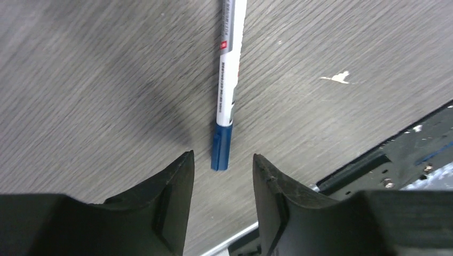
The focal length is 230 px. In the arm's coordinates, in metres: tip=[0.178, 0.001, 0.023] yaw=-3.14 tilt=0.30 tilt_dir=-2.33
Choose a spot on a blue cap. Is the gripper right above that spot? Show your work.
Blue cap: pixel (222, 136)
Spot straight below the gripper: (220, 150)
Gap right in the image ~ 0.002 m
Gap up in the image ~ 0.013 m
Image right, in the arm's axes = (cos(yaw), sin(yaw)) = (cos(-3.14), sin(-3.14)) = (-1.000, -0.002)
Image up, in the arm's axes = (-sin(yaw), cos(yaw)) = (0.002, -1.000)
Move = gap right * image right + gap up * image up = 0.002 * (-1.000, -0.002) + 0.013 * (0.002, -1.000) = (-0.002, -0.013) m
Goal = tip + move = (0.178, 0.001) + (-0.002, -0.013) = (0.176, -0.012) m
Length of the move = sqrt((-0.002)**2 + (-0.013)**2) = 0.013 m
Lined up (within 0.02 m)? 0.013 < 0.02, so yes
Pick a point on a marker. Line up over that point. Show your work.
Marker: pixel (233, 13)
Spot straight below the gripper: (220, 150)
Gap right in the image ~ 0.008 m
Gap up in the image ~ 0.083 m
Image right, in the arm's axes = (cos(yaw), sin(yaw)) = (cos(-3.14), sin(-3.14)) = (-1.000, -0.002)
Image up, in the arm's axes = (-sin(yaw), cos(yaw)) = (0.002, -1.000)
Move = gap right * image right + gap up * image up = 0.008 * (-1.000, -0.002) + 0.083 * (0.002, -1.000) = (-0.008, -0.083) m
Goal = tip + move = (0.178, 0.001) + (-0.008, -0.083) = (0.170, -0.082) m
Length of the move = sqrt((-0.008)**2 + (-0.083)**2) = 0.083 m
Lined up to begin with (within 0.02 m)? 0.083 >= 0.02, so no
